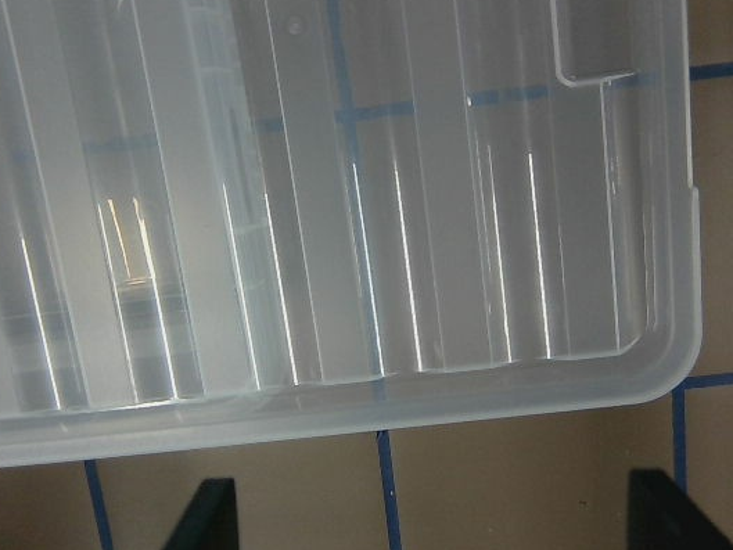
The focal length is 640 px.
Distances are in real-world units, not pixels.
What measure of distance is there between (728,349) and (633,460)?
4.62 inches

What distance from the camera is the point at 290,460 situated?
21.31 inches

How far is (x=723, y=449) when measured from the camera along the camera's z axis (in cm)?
52.5

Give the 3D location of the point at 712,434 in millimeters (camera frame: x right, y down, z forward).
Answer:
(283, 130, 523)

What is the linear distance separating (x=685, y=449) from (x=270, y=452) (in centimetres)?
34.1

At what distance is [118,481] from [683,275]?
0.468 metres

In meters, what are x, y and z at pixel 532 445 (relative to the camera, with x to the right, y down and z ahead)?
(0.136, 0.140, 0.530)

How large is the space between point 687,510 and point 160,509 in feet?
1.681

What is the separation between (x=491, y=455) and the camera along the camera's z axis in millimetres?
533

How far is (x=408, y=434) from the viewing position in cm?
53.2

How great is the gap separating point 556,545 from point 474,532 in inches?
2.77

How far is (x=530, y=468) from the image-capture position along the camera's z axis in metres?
0.535

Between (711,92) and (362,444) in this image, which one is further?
(362,444)

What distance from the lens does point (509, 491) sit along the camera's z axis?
0.539 meters

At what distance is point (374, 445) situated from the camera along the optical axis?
21.05 inches

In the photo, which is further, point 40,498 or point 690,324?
point 40,498

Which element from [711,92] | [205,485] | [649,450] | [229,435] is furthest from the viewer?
[649,450]

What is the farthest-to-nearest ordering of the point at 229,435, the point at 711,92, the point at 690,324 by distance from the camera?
1. the point at 711,92
2. the point at 229,435
3. the point at 690,324

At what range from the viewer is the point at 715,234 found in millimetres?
486

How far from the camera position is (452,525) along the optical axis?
0.548 meters

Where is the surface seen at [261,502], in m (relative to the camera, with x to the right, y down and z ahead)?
(-0.088, 0.190, 0.548)

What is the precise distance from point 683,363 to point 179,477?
0.411 m
